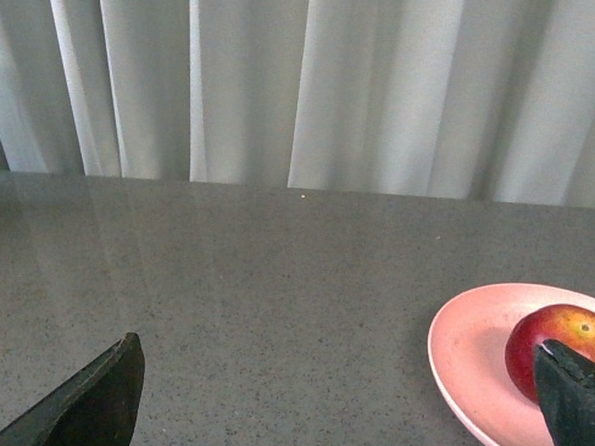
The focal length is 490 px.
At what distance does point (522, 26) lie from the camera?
620 mm

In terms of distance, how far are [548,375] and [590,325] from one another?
320 mm

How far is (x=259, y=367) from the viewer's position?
1.371ft

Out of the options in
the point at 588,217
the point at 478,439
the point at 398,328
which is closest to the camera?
the point at 478,439

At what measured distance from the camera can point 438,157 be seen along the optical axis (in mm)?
707

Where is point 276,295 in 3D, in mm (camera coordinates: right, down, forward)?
(-23, 77, 513)

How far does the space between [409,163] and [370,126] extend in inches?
3.09

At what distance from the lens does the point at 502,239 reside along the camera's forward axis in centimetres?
62.2

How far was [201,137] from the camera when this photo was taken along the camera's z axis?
2.342 feet

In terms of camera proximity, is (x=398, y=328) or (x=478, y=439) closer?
(x=478, y=439)

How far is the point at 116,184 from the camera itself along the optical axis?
778 millimetres

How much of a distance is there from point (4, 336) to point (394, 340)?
1.214 feet

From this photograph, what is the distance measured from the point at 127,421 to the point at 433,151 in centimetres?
66.1

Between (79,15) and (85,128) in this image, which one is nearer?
(79,15)

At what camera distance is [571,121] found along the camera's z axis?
2.131 feet

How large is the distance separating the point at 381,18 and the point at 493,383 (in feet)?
1.514

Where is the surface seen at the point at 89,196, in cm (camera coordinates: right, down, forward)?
(-31.5, -3.9, 73.3)

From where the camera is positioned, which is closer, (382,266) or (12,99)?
(382,266)

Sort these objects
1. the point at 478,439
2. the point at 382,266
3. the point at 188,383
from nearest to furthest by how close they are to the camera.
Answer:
1. the point at 478,439
2. the point at 188,383
3. the point at 382,266

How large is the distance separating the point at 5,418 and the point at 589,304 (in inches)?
20.83

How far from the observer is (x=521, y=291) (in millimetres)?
487

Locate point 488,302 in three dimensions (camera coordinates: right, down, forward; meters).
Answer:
(0.188, 0.079, 0.479)

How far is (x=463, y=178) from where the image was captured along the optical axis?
722mm
